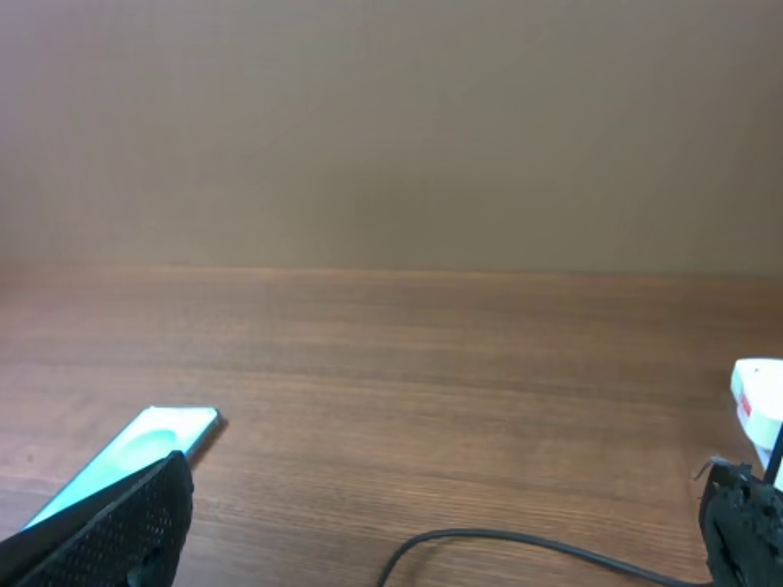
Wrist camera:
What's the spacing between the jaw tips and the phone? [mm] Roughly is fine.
374

